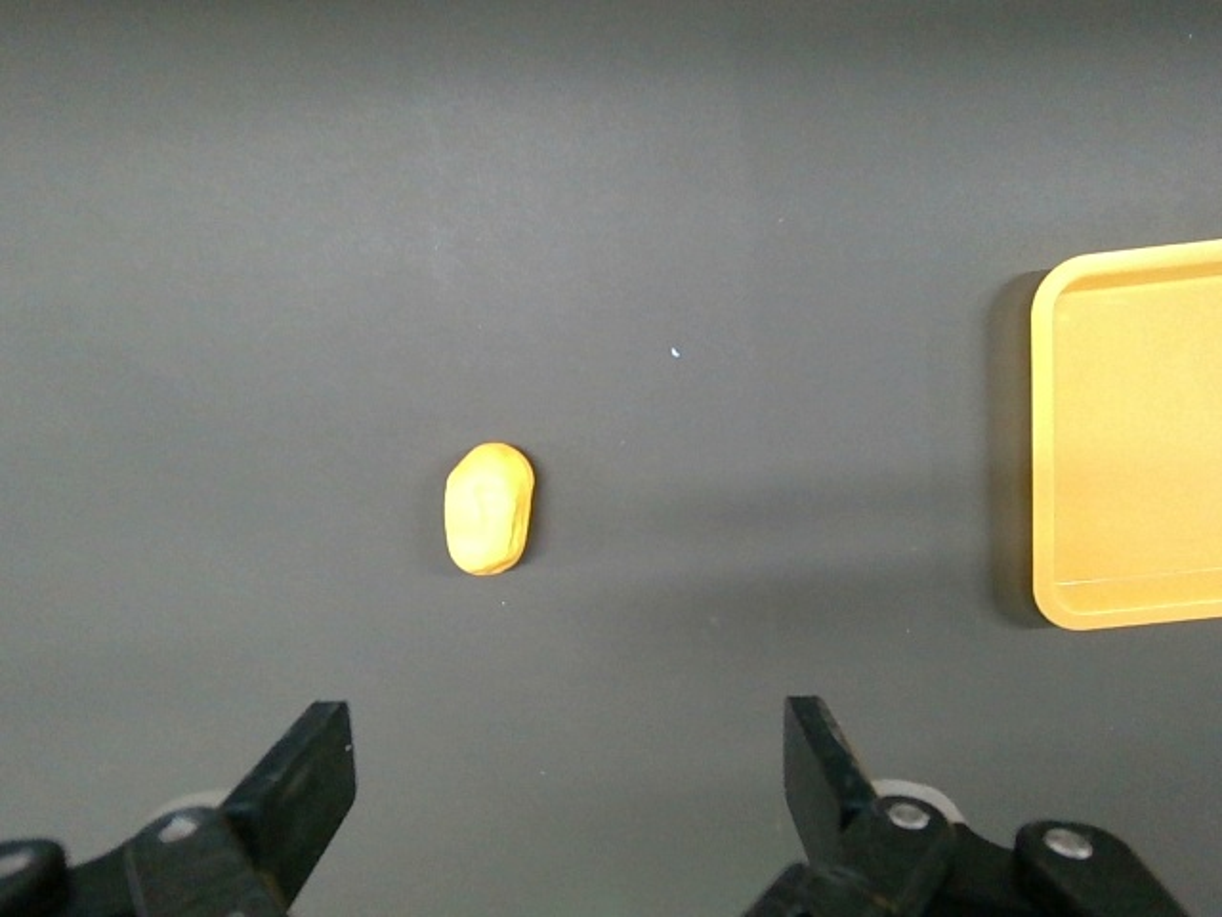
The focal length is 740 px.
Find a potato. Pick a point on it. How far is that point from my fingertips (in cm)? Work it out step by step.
Where the fingertips would meet: at (570, 746), depth ≈ 16.4 cm
Potato: at (491, 509), depth ≈ 49.5 cm
Ahead = object depth - fingertip depth = 49.5 - 16.4 = 33.1 cm
Right of the fingertips ≈ -7.3 cm
Down from the fingertips ≈ -3.4 cm
Total distance = √(ahead² + right² + down²) = √(33.1² + (-7.3)² + (-3.4)²) = 34.1 cm
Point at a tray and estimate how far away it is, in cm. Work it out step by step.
Pixel: (1137, 461)
Edges: (1126, 251), (1126, 625)
Size in pixels = 625 - 251 = 374 px
Real size ≈ 26.3 cm
Depth = focal length · real size / size in pixels = 740 · 26.3 / 374 = 52.0 cm
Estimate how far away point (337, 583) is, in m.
0.560
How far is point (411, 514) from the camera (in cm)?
55.0
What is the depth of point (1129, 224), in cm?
50.4
